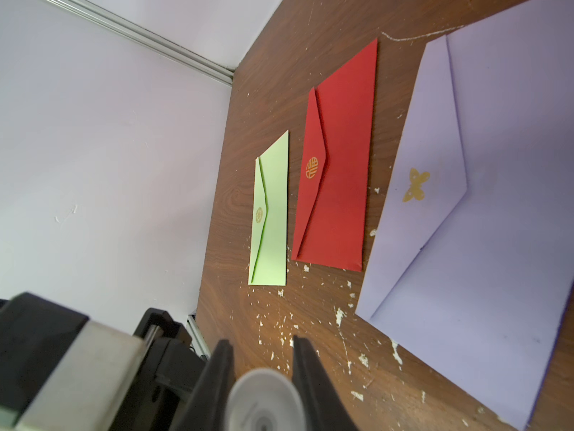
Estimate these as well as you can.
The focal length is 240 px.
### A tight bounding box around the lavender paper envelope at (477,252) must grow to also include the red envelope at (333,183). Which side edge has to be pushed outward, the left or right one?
left

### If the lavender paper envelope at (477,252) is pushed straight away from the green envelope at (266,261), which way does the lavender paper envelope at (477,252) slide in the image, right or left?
right

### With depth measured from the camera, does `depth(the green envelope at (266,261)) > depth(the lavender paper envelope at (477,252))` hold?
yes

